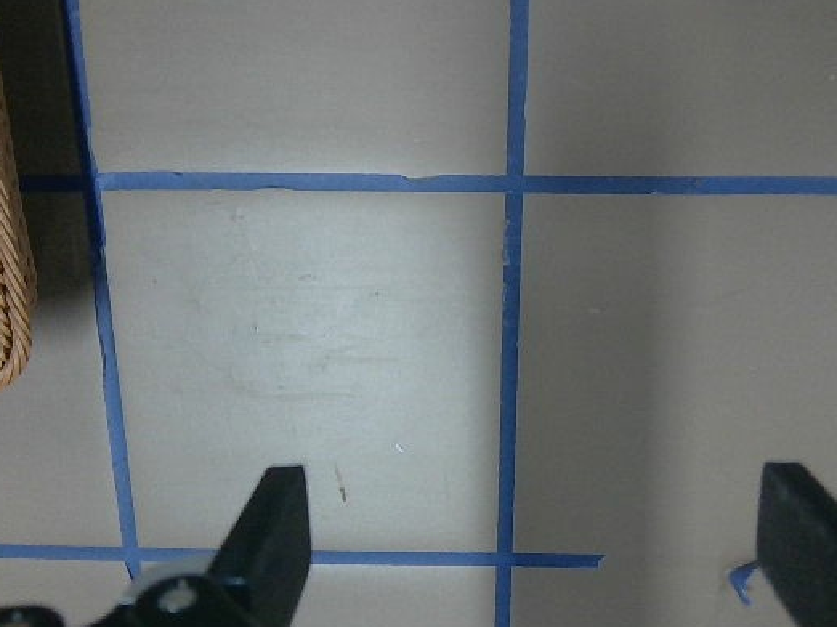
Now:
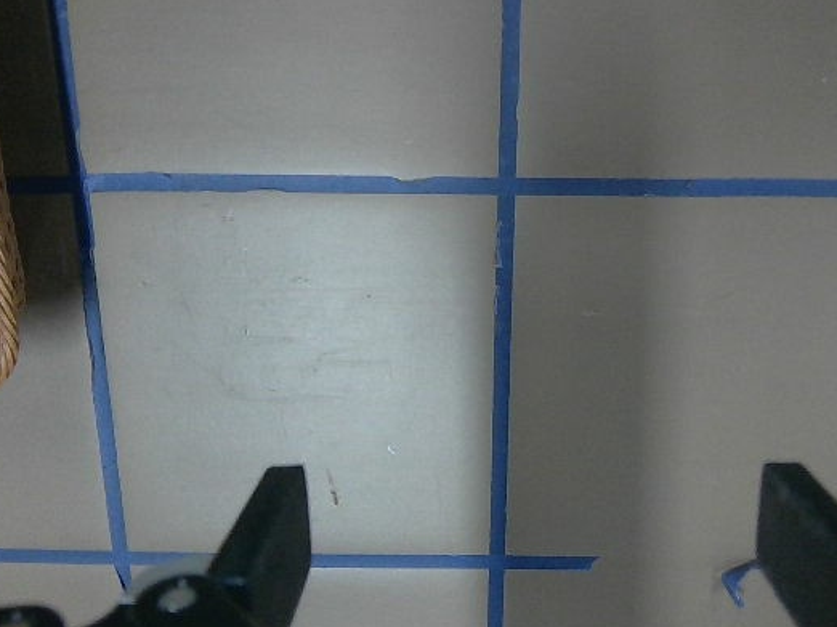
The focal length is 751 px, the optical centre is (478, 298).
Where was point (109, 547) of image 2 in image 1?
[120, 543]
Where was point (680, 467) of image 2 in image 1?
[688, 465]
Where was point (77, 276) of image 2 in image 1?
[89, 274]
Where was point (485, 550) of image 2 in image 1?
[492, 548]
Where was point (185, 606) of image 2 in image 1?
on the gripper
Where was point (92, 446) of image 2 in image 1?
[102, 443]
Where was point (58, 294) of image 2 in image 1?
[70, 292]
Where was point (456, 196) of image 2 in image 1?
[464, 194]
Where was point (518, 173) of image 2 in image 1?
[526, 172]
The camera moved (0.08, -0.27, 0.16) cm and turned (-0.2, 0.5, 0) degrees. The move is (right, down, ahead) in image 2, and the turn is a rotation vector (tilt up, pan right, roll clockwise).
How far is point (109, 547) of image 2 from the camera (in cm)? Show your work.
Match in image 1: (120, 543)
Lens distortion: small
With the camera's turn undone = (120, 543) rotated by (0.2, -0.5, 0) degrees = (112, 541)
Shift in y = 541 - 547 = -6 px, too small to triangulate
Depth by eye ≈ 48.1 cm
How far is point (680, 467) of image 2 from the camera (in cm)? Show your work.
Match in image 1: (688, 465)
Lens distortion: small
With the camera's turn undone = (688, 465) rotated by (0.2, -0.5, 0) degrees = (681, 462)
Shift in y = 462 - 467 = -5 px, too small to triangulate
Depth by eye ≈ 46.5 cm
